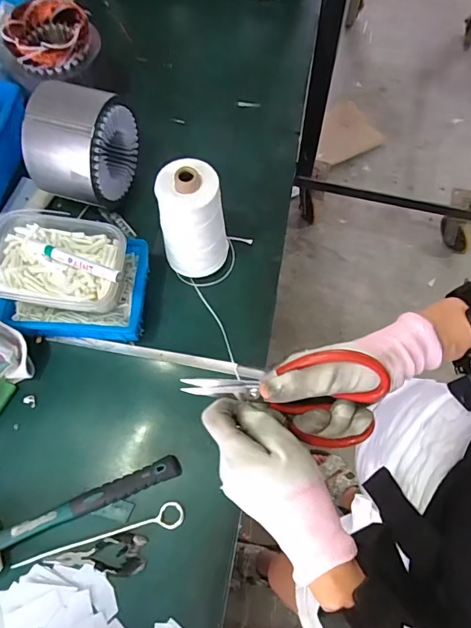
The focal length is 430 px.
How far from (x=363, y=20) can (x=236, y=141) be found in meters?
1.518

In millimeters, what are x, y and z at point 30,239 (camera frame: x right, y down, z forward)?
(-270, -97, 567)

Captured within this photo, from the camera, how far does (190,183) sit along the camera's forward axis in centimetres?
52.3

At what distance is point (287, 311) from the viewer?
138.7 cm

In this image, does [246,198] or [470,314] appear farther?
[246,198]

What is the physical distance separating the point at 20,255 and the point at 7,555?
0.386 meters

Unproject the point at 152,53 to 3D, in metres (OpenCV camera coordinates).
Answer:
(-0.146, -0.459, 0.789)

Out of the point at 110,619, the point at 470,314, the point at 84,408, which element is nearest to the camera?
the point at 470,314

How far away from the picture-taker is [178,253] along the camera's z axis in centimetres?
61.3

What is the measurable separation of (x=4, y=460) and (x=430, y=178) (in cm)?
162.2

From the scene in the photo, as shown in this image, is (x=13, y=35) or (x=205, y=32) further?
(x=205, y=32)

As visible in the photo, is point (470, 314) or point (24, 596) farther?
point (24, 596)

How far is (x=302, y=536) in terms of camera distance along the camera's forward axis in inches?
11.35

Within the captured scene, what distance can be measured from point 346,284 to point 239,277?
34.56 inches

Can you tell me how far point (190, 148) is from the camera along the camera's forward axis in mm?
737

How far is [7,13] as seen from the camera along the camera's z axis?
0.686m

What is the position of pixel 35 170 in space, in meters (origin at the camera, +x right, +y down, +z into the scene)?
(-0.276, -0.197, 0.604)

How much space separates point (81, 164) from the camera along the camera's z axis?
1.930 ft

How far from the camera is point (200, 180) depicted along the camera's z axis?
0.533 metres

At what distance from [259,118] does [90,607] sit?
783 millimetres

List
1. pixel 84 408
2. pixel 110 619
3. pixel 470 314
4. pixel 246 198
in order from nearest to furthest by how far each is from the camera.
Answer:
pixel 470 314 < pixel 110 619 < pixel 84 408 < pixel 246 198

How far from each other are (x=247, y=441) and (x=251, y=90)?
680mm

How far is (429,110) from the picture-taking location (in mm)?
1717
